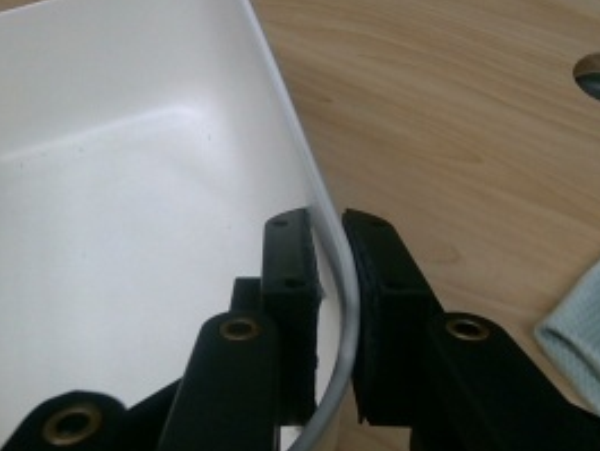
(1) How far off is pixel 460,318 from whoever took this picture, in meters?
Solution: roughly 0.073 meters
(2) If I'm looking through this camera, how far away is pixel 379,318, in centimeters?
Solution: roughly 7.7 centimeters
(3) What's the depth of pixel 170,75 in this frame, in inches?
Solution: roughly 10.9 inches
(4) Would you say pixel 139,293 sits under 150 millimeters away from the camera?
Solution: no
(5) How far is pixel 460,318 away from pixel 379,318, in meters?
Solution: roughly 0.012 meters
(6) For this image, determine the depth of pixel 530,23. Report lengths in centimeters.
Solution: roughly 34.3 centimeters
